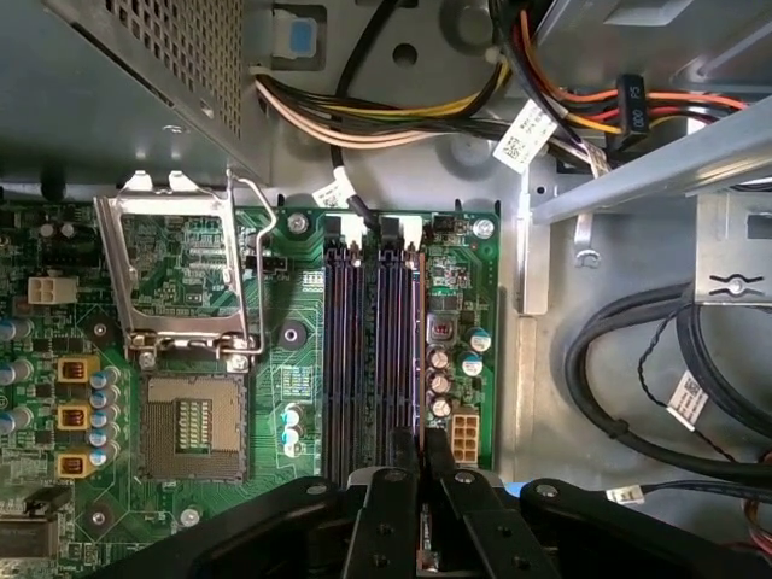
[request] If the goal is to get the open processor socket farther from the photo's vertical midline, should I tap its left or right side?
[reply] Right.
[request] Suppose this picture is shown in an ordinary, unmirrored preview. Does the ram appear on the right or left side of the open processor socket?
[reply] Right.
